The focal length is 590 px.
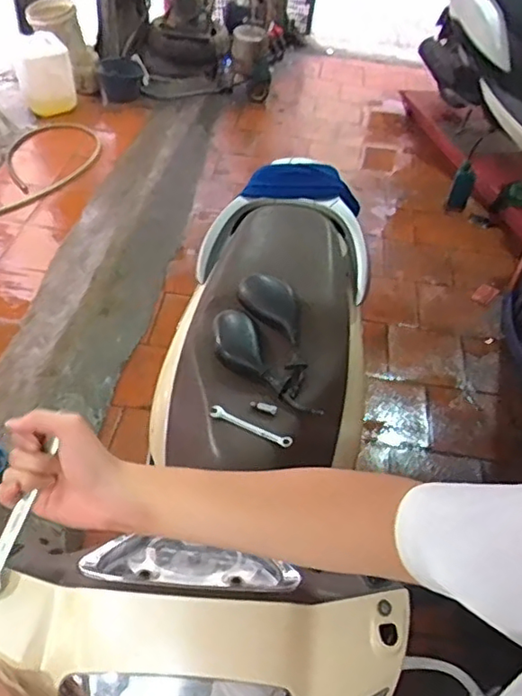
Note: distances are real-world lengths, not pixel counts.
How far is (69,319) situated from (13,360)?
9.52 inches

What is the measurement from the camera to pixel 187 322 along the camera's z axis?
124.6cm

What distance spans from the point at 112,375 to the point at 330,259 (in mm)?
1107

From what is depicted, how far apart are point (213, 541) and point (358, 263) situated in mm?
887

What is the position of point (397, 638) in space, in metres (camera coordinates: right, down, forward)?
(0.126, 0.269, 0.537)

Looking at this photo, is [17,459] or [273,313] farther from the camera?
[273,313]

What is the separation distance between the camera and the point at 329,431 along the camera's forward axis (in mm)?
1033

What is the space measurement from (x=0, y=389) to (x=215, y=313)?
3.813 feet

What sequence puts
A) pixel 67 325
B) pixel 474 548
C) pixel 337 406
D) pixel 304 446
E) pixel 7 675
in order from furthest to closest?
pixel 67 325, pixel 337 406, pixel 304 446, pixel 7 675, pixel 474 548

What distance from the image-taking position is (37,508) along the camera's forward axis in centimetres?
52.9

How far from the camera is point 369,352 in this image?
2.166m

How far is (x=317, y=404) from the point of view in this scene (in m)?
1.079

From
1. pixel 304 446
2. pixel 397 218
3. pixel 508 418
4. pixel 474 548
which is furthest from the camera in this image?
pixel 397 218

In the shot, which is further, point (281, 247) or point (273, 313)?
point (281, 247)

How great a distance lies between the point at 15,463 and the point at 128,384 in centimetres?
158.4

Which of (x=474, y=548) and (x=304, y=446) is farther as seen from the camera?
(x=304, y=446)

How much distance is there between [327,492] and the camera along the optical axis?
0.515 metres

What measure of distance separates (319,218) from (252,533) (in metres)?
0.938

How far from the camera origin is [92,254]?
243.3 cm

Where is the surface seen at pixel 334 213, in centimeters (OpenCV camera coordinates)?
(16.6, -30.4, 134.0)

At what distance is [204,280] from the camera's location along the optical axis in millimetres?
1285

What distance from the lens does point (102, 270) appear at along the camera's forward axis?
2.337 metres

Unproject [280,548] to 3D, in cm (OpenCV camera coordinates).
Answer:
(1.7, 17.7, 51.3)
